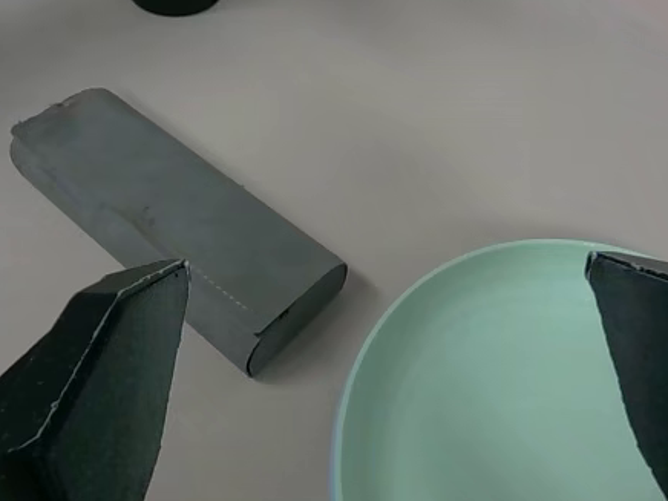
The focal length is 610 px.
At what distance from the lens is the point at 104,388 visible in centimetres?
7.0

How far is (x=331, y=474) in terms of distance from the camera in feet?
0.724

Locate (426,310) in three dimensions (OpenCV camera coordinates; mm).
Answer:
(38, 25, 255)

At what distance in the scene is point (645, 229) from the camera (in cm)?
31.0

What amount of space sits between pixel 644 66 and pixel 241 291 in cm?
31.9

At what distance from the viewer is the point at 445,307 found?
0.259 m

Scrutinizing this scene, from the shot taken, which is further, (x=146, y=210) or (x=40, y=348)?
(x=146, y=210)

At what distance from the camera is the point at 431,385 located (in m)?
0.243

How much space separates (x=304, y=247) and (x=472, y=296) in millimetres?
77

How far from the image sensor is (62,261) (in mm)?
262

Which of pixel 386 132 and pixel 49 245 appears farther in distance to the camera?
pixel 386 132

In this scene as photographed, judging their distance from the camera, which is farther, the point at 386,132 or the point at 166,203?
the point at 386,132

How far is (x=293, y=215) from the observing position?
0.287 meters

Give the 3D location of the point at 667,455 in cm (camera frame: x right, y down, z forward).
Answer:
(4.5, 2.8, 8.3)

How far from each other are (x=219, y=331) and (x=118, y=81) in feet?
0.574

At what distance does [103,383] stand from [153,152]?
219 mm

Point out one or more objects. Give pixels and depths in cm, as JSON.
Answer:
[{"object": "case", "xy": [181, 222], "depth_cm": 25.0}, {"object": "green plate", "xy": [481, 428], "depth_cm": 23.6}]

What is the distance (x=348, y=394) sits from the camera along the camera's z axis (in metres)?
0.218
